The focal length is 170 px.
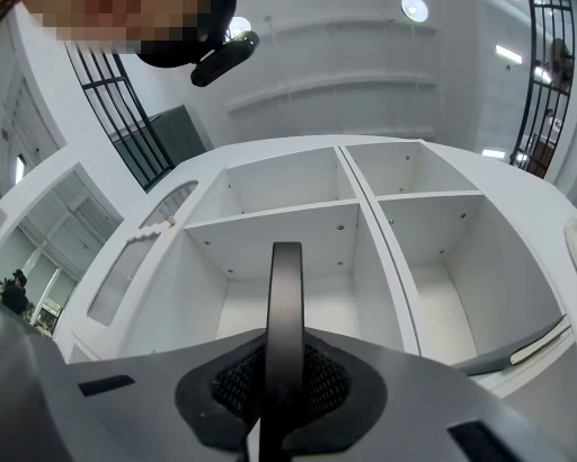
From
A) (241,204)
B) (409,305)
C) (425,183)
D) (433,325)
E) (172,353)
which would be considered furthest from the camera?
(241,204)

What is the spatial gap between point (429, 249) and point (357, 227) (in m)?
0.239

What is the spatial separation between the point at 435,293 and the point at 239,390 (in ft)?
1.690

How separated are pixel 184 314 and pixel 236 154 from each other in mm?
1824

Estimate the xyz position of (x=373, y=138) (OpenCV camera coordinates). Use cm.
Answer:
(73.3, -81.6, 129.9)

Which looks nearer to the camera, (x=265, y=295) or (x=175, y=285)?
(x=175, y=285)

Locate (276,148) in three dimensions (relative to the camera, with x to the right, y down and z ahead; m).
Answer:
(-0.114, -0.806, 1.572)

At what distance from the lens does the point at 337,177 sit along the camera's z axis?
546 millimetres

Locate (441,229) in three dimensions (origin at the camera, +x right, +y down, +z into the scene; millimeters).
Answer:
(354, -9, 317)

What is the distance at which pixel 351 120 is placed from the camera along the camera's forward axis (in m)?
3.031

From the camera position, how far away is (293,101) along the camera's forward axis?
9.397ft

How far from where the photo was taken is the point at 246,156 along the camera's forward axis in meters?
1.626

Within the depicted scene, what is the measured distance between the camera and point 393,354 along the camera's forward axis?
5.6cm

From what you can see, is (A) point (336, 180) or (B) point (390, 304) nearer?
(B) point (390, 304)

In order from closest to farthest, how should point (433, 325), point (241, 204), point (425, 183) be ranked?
point (433, 325), point (425, 183), point (241, 204)

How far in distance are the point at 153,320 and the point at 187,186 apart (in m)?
0.485

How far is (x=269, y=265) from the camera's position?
45.3 centimetres

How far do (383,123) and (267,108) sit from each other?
239.8 centimetres

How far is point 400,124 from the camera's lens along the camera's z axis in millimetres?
2970

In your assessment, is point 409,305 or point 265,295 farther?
point 265,295

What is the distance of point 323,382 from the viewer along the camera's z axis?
0.060 meters

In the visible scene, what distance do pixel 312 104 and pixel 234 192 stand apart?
3262 millimetres

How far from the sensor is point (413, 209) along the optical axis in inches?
11.42
